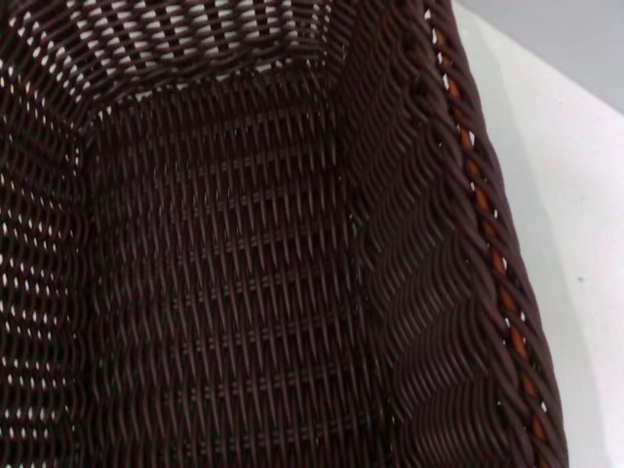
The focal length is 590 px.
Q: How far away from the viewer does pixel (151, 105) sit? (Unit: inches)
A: 14.8 inches
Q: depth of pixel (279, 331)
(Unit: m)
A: 0.313 metres
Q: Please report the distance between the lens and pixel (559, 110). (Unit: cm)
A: 31.9 centimetres
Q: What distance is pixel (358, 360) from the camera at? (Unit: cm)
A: 30.2 centimetres
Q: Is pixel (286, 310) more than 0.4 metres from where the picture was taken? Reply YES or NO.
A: NO
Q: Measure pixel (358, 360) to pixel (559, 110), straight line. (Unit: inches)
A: 6.7 inches
